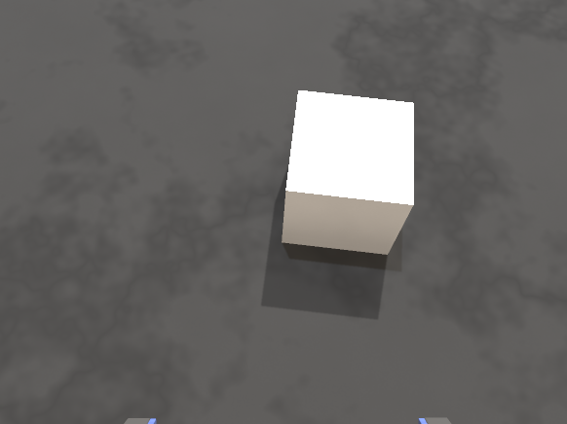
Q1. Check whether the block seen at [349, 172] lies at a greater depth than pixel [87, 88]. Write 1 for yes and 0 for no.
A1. 0

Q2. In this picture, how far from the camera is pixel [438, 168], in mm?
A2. 287

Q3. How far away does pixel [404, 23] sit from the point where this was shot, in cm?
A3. 33.2

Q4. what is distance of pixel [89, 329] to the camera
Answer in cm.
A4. 24.3

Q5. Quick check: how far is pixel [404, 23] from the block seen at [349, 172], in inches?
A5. 5.9

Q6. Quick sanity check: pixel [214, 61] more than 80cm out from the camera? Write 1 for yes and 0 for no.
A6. 0

